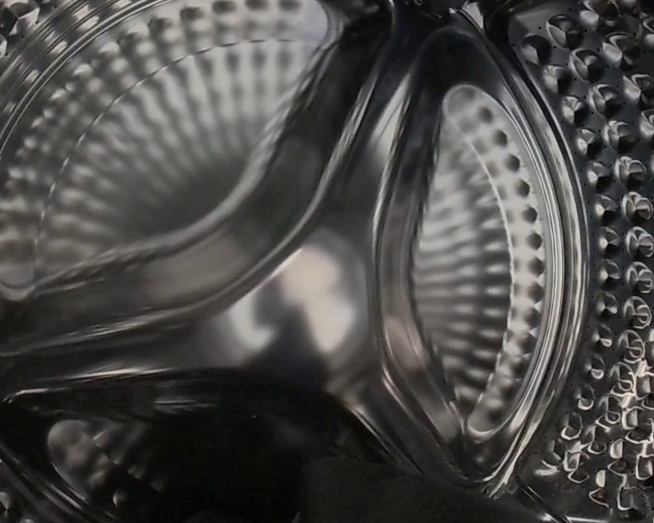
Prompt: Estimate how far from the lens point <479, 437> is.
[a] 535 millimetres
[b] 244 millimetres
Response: b

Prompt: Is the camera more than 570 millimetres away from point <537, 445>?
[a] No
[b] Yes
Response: a

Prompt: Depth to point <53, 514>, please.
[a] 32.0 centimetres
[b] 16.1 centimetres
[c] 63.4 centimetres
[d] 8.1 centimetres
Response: b

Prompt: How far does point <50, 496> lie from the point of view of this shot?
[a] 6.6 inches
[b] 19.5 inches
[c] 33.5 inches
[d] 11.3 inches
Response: a

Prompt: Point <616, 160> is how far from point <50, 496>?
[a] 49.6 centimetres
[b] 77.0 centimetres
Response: a

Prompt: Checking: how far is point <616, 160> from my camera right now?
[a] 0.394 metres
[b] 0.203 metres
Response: b

